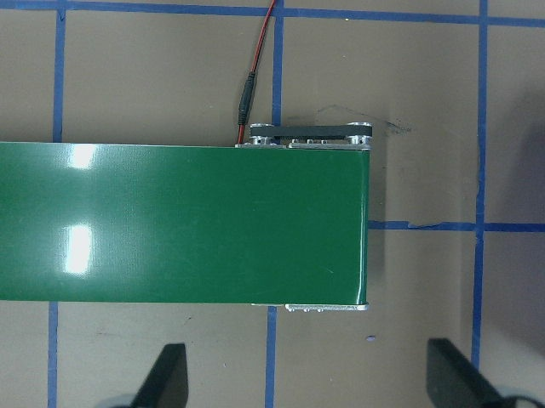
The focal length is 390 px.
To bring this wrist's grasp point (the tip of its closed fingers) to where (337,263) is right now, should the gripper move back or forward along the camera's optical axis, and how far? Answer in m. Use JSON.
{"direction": "forward", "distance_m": 0.221}

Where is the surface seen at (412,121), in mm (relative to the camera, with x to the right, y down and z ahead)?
(155, -92, 453)

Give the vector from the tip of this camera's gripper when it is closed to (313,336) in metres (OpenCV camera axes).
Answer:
(0.031, 0.094, 0.291)

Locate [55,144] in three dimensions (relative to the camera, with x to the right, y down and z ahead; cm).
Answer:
(-21.0, -5.4, 37.1)

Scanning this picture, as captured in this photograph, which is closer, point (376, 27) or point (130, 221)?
point (130, 221)

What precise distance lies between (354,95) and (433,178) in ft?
0.433

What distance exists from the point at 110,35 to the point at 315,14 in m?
0.231

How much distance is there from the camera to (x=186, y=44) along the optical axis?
1.447ft

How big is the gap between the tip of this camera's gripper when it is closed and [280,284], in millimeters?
219

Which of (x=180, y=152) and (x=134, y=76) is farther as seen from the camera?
(x=134, y=76)

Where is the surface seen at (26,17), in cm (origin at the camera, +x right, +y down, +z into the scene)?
(-27.9, -20.5, 43.4)

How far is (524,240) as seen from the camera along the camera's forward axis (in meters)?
0.459

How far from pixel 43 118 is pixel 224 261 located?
0.866 ft

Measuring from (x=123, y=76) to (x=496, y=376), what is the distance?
552 millimetres

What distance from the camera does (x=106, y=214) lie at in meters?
0.373

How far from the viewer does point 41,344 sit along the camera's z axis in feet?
1.436

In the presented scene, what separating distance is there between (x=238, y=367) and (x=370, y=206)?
23.9 centimetres

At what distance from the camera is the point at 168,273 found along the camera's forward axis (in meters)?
0.375

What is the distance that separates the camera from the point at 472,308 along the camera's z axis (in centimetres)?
45.7

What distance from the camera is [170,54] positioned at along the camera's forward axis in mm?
441

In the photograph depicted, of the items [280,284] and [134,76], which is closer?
[280,284]

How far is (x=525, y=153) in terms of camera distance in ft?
1.503

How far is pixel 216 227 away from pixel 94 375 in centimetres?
23.4

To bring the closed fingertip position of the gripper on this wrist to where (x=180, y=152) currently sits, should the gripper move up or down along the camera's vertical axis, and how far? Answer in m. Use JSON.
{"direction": "up", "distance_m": 0.107}

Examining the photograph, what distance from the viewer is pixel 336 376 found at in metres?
0.452
